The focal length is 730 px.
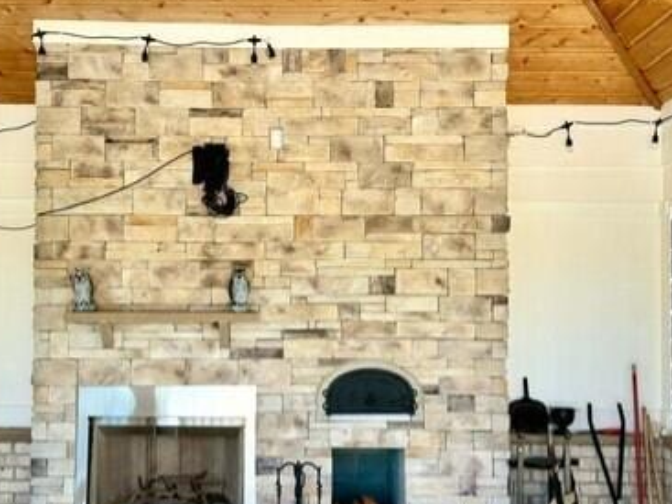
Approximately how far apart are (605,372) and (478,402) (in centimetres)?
113

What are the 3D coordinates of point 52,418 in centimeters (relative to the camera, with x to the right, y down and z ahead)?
(-168, 99, 422)

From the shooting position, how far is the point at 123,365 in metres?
4.27

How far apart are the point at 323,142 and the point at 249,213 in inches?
24.4

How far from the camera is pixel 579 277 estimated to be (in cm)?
506

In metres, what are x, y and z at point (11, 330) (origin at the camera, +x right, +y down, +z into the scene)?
(-2.19, 0.53, 4.82)

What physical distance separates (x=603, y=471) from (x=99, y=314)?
336cm

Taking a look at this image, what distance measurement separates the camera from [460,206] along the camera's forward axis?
4483 mm

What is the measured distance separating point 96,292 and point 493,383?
7.99ft

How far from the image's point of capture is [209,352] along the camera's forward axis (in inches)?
169

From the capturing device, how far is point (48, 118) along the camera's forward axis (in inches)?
172

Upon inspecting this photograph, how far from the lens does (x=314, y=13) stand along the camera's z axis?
4.42 meters

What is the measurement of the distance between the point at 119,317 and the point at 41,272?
22.9 inches

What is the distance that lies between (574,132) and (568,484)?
2329 mm

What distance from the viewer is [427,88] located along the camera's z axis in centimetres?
454

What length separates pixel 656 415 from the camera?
16.2 ft

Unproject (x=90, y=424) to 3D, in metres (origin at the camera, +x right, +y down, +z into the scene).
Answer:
(-1.46, 1.02, 4.24)

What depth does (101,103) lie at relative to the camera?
4.41 m
